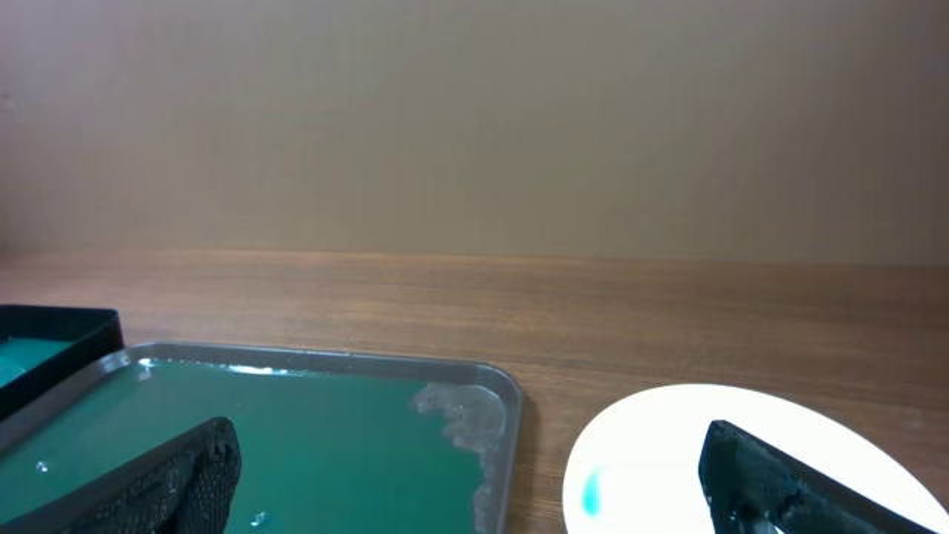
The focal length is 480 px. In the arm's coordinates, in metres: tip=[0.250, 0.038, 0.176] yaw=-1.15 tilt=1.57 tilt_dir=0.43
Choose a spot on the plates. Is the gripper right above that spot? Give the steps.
Plates: at (653, 459)
Going straight down, the gripper lands: below the picture
Gap right in the picture: about 0.106 m
Gap up in the picture: about 0.158 m
Picture right, in the arm's axes = (cos(yaw), sin(yaw)) = (cos(-1.15), sin(-1.15)) = (0.408, -0.913)
Picture up, in the arm's axes = (-sin(yaw), cos(yaw)) = (0.913, 0.408)
Move = gap right * picture right + gap up * picture up = 0.106 * (0.408, -0.913) + 0.158 * (0.913, 0.408) = (0.188, -0.032) m
Goal = tip + move = (0.250, 0.038) + (0.188, -0.032) = (0.438, 0.006) m
Distance to move = sqrt(0.188^2 + (-0.032)^2) = 0.191 m
Lined up (within 0.02 m)? 0.191 >= 0.02, so no
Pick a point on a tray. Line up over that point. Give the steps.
Tray: at (297, 430)
Going straight down, the gripper lands: below the picture
Gap right in the picture: about -0.146 m
Gap up in the picture: about 0.205 m
Picture right, in the arm's axes = (cos(yaw), sin(yaw)) = (cos(-1.15), sin(-1.15)) = (0.408, -0.913)
Picture up, in the arm's axes = (-sin(yaw), cos(yaw)) = (0.913, 0.408)
Move = gap right * picture right + gap up * picture up = -0.146 * (0.408, -0.913) + 0.205 * (0.913, 0.408) = (0.128, 0.217) m
Goal = tip + move = (0.250, 0.038) + (0.128, 0.217) = (0.378, 0.255) m
Distance to move = sqrt(0.128^2 + 0.217^2) = 0.252 m
Lined up already (within 0.02 m)? 0.252 >= 0.02, so no
